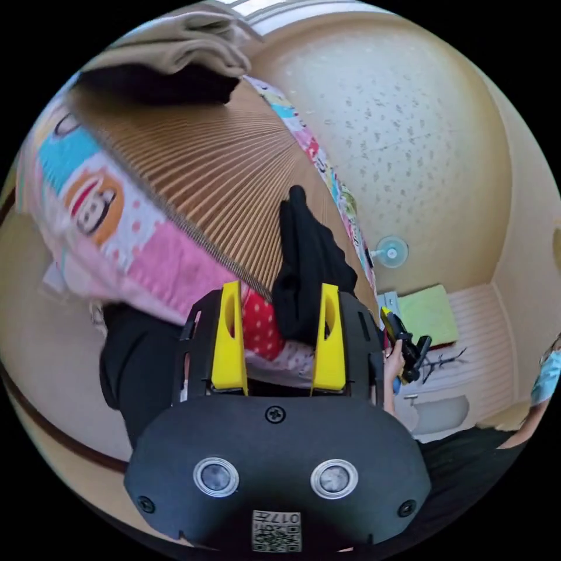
* **farther from camera (the surface at x=428, y=302 vs the surface at x=186, y=228):** surface at x=428, y=302
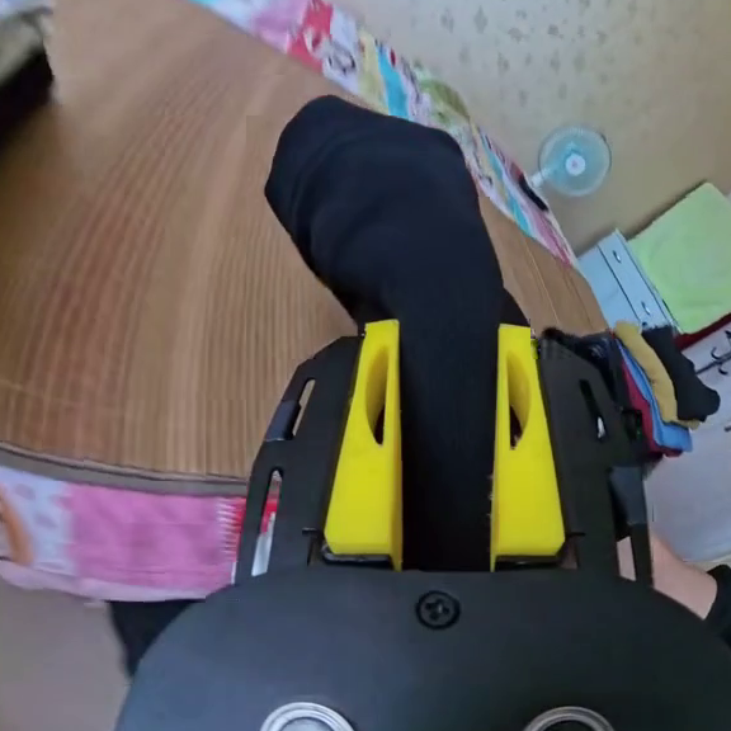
* **farther from camera (the surface at x=250, y=246 vs the surface at x=206, y=458):** surface at x=250, y=246
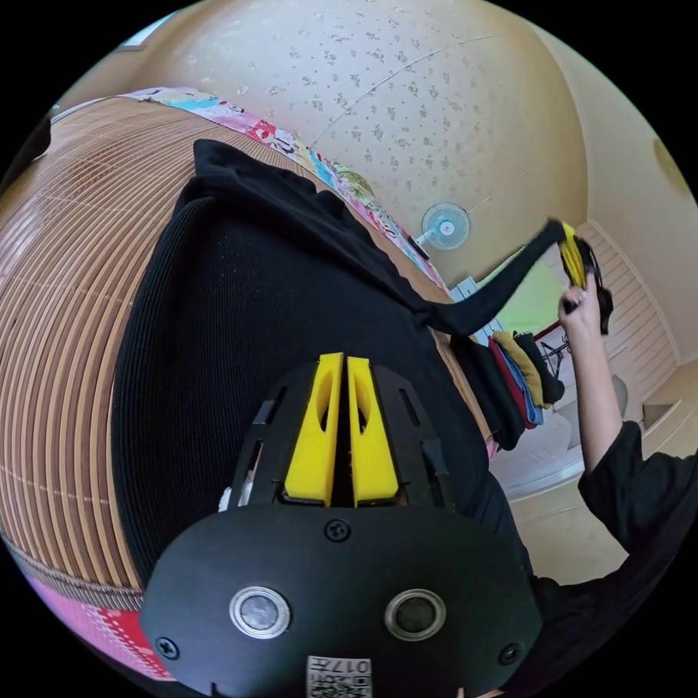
* **farther from camera (the surface at x=496, y=195 vs the surface at x=531, y=413):** surface at x=496, y=195
